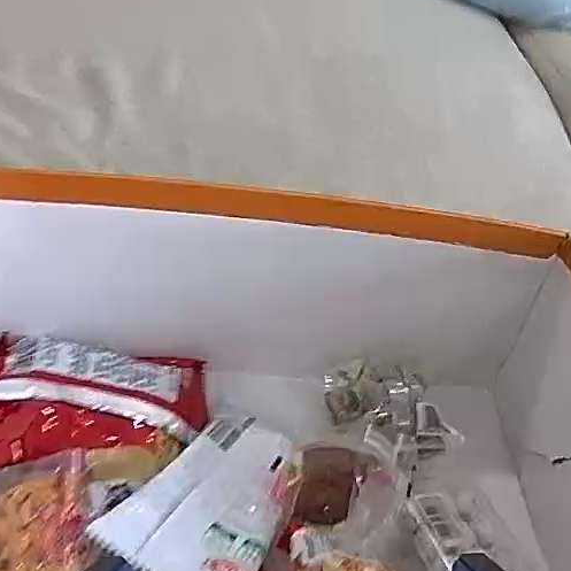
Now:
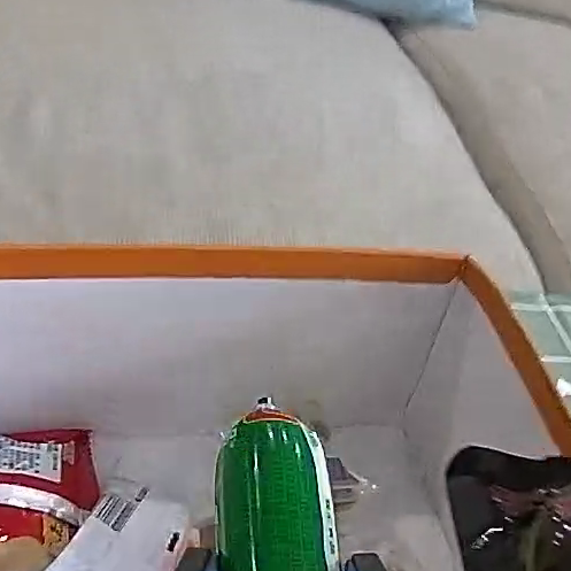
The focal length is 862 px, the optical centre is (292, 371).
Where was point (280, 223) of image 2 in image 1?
[394, 198]
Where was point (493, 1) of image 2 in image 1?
out of view
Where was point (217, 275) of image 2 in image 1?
[340, 226]
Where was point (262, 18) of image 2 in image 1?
[387, 7]
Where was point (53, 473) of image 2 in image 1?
[169, 394]
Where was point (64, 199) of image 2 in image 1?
[192, 155]
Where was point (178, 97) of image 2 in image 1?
[305, 72]
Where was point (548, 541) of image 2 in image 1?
moved
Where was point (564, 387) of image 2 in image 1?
out of view
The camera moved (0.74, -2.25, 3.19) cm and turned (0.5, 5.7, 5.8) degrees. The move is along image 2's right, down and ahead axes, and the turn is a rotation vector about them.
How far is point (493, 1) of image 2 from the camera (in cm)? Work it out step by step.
In image 1: out of view, so can't triangulate
Depth ≈ 99.6 cm
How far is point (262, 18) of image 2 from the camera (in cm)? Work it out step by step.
In image 1: (387, 7)
Lens distortion: too large to triangulate
Depth ≈ 80.3 cm
